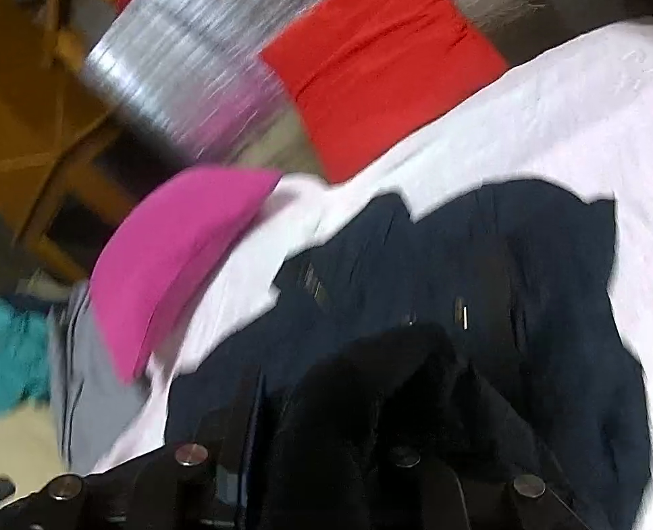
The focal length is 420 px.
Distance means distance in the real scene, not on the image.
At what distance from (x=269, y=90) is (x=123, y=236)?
50.5cm

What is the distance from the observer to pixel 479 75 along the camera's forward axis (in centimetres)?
64.9

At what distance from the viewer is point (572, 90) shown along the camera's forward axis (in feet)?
1.393

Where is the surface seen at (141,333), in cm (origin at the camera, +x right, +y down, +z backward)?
(-29.1, 10.9, -60.8)

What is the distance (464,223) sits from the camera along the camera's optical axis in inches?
13.89

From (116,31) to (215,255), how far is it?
687 mm

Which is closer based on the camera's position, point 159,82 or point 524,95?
point 524,95

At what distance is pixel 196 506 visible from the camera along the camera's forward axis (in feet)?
0.212

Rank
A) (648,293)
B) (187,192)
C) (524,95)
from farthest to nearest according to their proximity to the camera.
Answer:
1. (187,192)
2. (524,95)
3. (648,293)

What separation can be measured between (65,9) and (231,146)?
0.669 metres

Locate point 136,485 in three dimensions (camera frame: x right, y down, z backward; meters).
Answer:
(-0.035, 0.042, -0.065)

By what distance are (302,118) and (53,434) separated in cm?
85.9

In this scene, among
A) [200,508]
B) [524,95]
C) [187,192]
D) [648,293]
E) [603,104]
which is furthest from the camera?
[187,192]

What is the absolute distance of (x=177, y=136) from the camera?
103.4 cm

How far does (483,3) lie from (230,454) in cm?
97.4

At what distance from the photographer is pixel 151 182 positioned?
1058 mm

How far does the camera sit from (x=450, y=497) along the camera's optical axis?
0.066 meters

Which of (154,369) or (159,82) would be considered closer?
(154,369)

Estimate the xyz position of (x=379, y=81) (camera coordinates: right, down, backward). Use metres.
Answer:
(0.103, -0.341, -0.720)

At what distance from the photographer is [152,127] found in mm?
1015

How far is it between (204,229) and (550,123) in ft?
1.658

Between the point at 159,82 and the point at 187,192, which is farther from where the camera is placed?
the point at 159,82

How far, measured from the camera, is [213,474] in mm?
73
